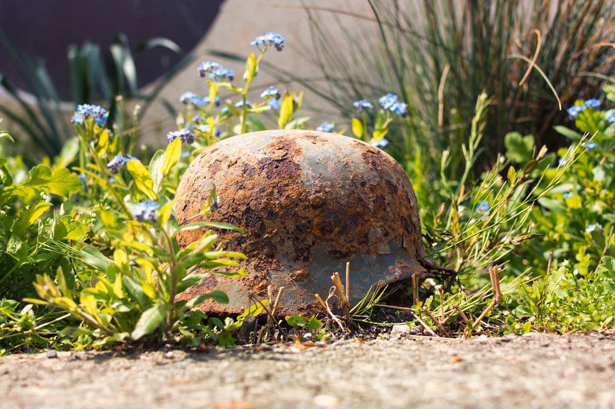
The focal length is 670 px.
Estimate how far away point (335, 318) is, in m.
0.729
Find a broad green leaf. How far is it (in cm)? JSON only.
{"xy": [53, 181], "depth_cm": 80.2}
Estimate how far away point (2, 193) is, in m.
0.785
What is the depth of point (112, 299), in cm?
66.3
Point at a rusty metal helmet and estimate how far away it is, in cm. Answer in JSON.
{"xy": [304, 216], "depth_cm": 74.1}
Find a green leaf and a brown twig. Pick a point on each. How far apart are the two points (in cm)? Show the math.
Green leaf: at (210, 225), depth ≈ 63.3 cm
Brown twig: at (495, 294), depth ≈ 68.7 cm
Gap across the image ≈ 29.2 cm
Depth gap = 68.7 − 63.3 = 5.4 cm
Distance = √(gap across the image² + depth gap²) = √(29.2² + 5.4²) = 29.7 cm
